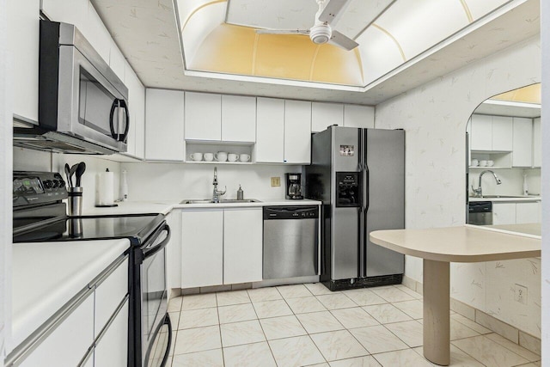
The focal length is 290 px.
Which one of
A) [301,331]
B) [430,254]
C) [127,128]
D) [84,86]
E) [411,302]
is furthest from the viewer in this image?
[411,302]

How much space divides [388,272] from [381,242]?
1.64 metres

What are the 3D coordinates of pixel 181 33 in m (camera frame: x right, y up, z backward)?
(-0.69, 1.11, -2.13)

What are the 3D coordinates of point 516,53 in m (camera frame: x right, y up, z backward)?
(1.79, 0.96, -2.12)

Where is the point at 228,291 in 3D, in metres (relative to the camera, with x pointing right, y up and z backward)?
(-0.49, -1.14, -3.02)

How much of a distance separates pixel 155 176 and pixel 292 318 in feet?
7.16

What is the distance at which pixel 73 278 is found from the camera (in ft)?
2.46

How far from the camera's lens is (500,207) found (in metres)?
2.28

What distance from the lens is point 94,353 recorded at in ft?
2.89

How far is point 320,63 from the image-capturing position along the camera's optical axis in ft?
10.3

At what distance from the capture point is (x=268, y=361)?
6.10 ft

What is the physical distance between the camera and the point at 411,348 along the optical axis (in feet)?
6.57

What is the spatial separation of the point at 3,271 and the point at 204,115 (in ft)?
9.92

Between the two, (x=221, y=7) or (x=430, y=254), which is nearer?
(x=430, y=254)

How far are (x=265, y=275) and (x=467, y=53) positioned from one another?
2730 mm

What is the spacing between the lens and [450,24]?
220 centimetres

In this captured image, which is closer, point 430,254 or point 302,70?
point 430,254

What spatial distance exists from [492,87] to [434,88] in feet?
1.94

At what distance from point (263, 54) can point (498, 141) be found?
7.46 feet

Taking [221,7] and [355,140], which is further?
[355,140]

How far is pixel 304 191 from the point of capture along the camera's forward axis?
3783 millimetres

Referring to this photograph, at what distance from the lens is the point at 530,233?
2.00m

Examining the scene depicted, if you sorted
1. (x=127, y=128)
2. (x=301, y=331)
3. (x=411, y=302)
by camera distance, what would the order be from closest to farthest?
(x=127, y=128), (x=301, y=331), (x=411, y=302)
